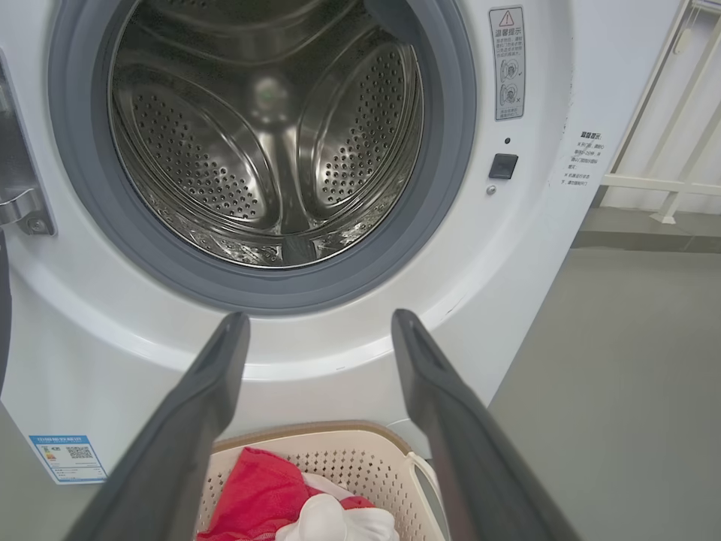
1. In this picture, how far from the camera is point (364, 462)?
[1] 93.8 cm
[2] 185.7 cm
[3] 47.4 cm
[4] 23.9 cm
3
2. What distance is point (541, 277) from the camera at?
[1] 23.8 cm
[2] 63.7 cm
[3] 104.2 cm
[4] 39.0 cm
4
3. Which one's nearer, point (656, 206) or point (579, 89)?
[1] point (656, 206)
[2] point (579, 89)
2
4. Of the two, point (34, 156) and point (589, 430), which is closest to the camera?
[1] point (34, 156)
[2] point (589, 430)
1
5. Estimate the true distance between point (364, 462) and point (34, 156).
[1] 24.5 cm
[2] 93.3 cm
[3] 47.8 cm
3
